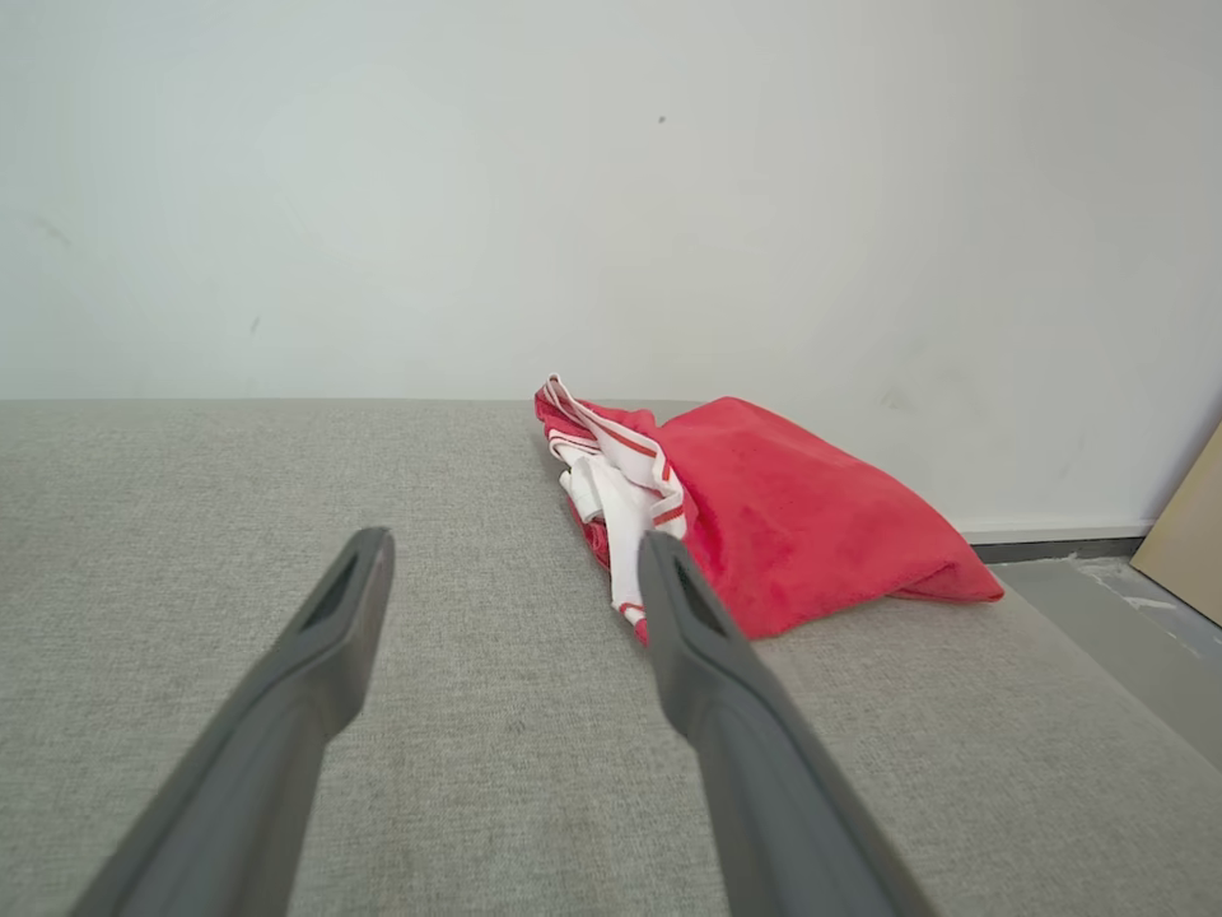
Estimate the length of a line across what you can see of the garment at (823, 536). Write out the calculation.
Physical size ≈ 19.2 cm
Edges: (572, 505), (975, 555)
Size in pixels = √((975 - 572)² + (555 - 505)²) = 406 px
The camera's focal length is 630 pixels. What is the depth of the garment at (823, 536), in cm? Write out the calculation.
Distance from the camera = focal length × physical size / size in pixels = 630 × 19.2 / 406 = 29.8 cm
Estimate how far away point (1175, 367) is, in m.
0.774
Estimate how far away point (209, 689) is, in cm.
21.0
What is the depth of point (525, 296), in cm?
62.2
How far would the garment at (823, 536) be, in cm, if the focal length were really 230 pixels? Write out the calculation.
Distance from the camera = focal length × physical size / size in pixels = 230 × 19.2 / 406 = 10.9 cm
